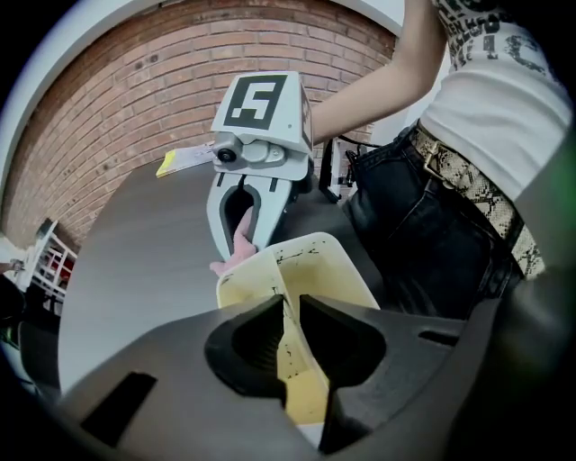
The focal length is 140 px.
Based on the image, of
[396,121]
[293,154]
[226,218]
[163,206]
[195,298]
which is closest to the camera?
[293,154]

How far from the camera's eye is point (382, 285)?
0.188 meters

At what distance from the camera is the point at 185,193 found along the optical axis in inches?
12.01

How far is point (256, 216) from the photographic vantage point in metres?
0.130

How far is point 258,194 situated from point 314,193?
213 millimetres

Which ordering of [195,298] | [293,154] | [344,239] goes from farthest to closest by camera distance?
[344,239] → [195,298] → [293,154]

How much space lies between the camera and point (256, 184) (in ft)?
0.428

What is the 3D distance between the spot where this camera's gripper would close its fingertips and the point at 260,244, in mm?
56

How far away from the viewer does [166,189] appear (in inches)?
12.42

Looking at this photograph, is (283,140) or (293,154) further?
(293,154)

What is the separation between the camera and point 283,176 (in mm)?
123

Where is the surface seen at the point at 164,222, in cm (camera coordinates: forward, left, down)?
(24.3, 28.2, -1.2)

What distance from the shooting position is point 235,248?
12.7 centimetres

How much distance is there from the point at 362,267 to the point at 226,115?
271 mm

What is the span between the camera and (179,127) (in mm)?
409

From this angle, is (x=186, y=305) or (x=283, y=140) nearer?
(x=283, y=140)

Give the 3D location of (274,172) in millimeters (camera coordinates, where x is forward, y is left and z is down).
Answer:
(124, 14, -53)

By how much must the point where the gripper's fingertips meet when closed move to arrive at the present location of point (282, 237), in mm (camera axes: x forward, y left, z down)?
(128, 21, -37)

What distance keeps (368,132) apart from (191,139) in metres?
0.954

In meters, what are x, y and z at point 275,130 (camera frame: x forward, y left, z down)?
(0.094, 0.011, -0.078)

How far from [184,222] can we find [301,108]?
0.293m

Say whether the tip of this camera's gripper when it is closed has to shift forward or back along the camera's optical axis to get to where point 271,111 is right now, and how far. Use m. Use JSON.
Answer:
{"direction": "back", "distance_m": 0.019}

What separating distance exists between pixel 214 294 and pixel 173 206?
0.834 ft

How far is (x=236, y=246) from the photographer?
0.416ft

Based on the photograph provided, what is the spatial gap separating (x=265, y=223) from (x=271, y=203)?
21 mm

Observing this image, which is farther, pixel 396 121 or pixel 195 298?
pixel 396 121

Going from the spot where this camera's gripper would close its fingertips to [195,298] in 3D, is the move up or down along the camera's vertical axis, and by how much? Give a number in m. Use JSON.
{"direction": "down", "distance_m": 0.051}
